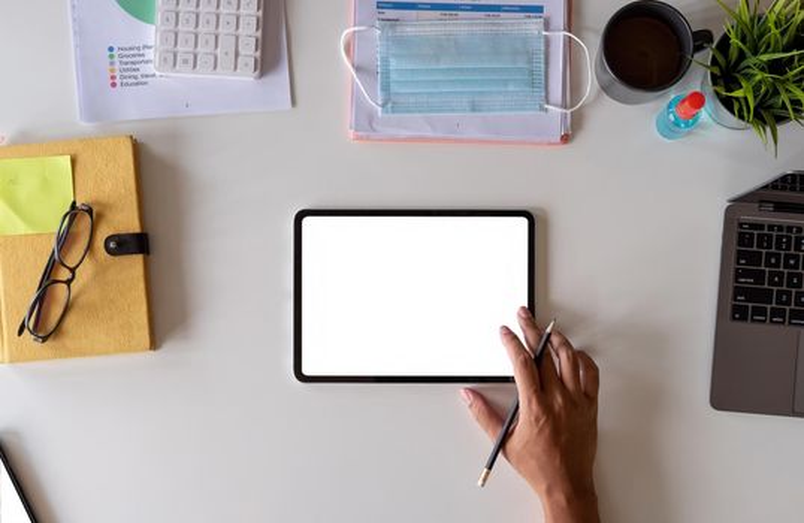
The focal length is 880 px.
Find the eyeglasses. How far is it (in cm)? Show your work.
Position in the image: (56, 287)
Opposite edges: (35, 339), (85, 203)
Size in pixels = √((85 − 35)² + (339 − 203)²) = 145 px
Real size ≈ 14.3 cm
Distance from the camera = focal length × real size ÷ size in pixels = 880 × 14.3 ÷ 145 = 86.8 cm
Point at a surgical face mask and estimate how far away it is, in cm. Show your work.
Position in the image: (461, 66)
Opposite edges: (344, 60), (589, 72)
Size in pixels = √((589 − 344)² + (72 − 60)²) = 245 px
Real size ≈ 24.8 cm
Distance from the camera = focal length × real size ÷ size in pixels = 880 × 24.8 ÷ 245 = 89.1 cm
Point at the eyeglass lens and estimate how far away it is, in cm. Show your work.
Position in the image: (73, 238)
Opposite edges: (66, 266), (81, 209)
Size in pixels = √((81 − 66)² + (266 − 209)²) = 59 px
Real size ≈ 5.8 cm
Distance from the camera = focal length × real size ÷ size in pixels = 880 × 5.8 ÷ 59 = 86.5 cm
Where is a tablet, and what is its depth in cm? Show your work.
Position in the image: (410, 293)
Opposite edges: (296, 308), (532, 278)
Size in pixels = √((532 − 296)² + (308 − 278)²) = 238 px
Real size ≈ 23.9 cm
Distance from the camera = focal length × real size ÷ size in pixels = 880 × 23.9 ÷ 238 = 88.4 cm
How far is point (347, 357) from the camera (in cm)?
87.6
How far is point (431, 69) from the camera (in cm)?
88.6
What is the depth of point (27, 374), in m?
0.879
